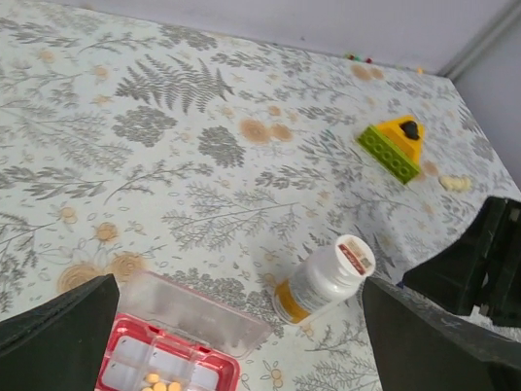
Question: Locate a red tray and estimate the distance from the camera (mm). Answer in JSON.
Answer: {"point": [121, 373], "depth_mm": 323}

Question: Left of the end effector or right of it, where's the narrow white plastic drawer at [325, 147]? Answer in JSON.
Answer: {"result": null}

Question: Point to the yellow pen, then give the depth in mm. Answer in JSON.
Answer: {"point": null, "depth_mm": null}

